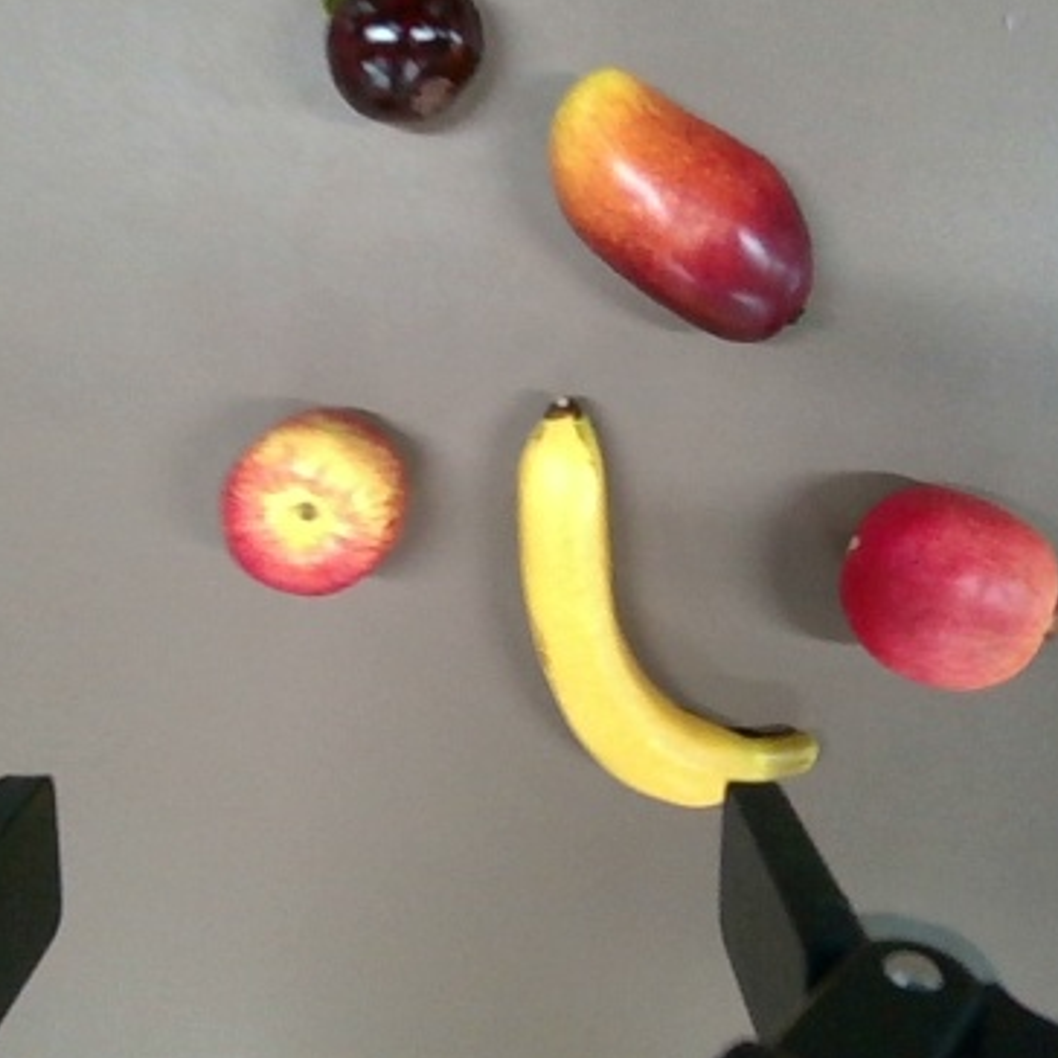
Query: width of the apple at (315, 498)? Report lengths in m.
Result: 0.071 m
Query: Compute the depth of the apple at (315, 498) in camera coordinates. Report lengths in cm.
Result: 43.2 cm
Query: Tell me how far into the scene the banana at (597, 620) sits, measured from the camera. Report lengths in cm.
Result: 46.0 cm
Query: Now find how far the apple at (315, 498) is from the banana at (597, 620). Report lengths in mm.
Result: 126 mm
